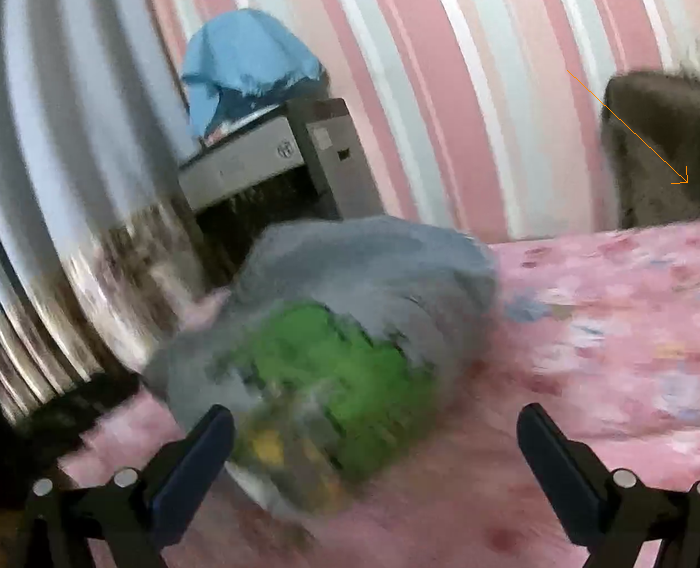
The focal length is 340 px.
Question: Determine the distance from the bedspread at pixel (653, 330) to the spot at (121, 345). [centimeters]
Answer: 91.8cm

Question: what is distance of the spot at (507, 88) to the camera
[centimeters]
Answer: 66.5cm

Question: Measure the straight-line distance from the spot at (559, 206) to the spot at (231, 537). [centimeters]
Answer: 94.2cm

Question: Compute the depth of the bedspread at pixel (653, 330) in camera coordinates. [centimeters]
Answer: 20.0cm

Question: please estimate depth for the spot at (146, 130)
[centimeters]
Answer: 80.9cm

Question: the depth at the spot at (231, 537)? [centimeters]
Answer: 18.9cm

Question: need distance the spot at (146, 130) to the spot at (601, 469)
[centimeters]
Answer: 111.8cm

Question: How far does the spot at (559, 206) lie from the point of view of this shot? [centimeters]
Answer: 76.8cm

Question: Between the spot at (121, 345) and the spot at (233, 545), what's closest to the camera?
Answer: The spot at (233, 545)

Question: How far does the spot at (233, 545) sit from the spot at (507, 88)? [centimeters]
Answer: 93.5cm

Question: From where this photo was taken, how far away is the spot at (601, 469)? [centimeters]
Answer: 5.9cm

